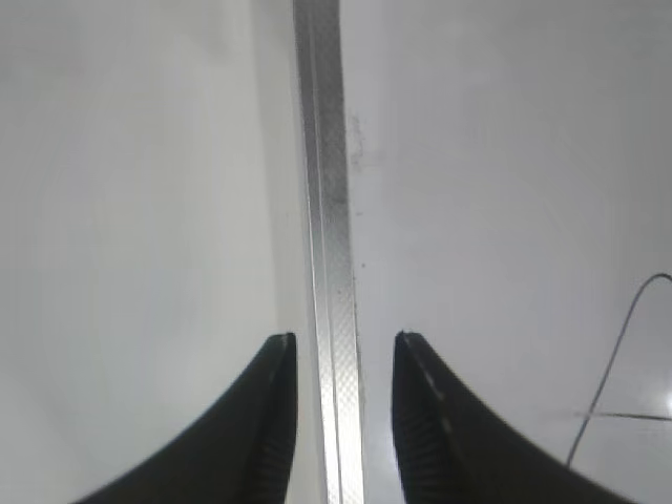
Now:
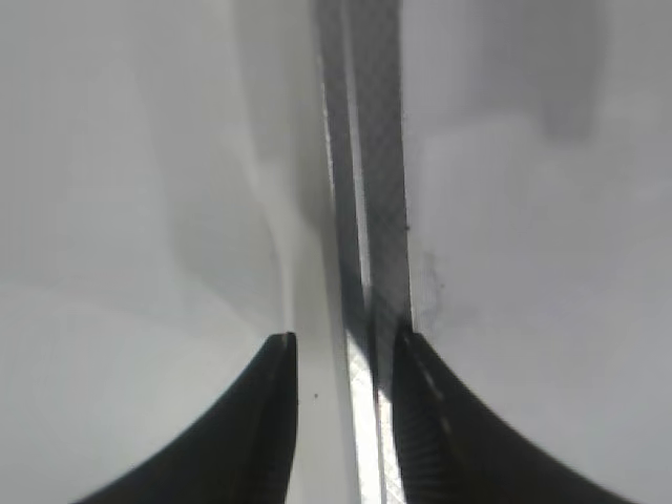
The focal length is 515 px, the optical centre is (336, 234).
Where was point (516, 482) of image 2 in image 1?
on the gripper
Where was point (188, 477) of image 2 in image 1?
on the gripper
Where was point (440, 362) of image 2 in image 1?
on the gripper
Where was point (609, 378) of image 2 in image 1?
[479, 235]
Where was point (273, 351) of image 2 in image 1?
on the gripper
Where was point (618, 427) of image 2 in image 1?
[488, 274]
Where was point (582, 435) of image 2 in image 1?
[464, 278]
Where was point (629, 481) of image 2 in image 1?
[499, 317]
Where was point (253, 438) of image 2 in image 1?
on the gripper
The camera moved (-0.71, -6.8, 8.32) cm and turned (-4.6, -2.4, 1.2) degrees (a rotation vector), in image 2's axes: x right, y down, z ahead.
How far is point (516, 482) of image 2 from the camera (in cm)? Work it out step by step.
In image 1: it moves with the camera, so can't triangulate
Estimated depth ≈ 6.5 cm
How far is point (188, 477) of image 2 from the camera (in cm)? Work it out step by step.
In image 1: it moves with the camera, so can't triangulate
Estimated depth ≈ 6.6 cm
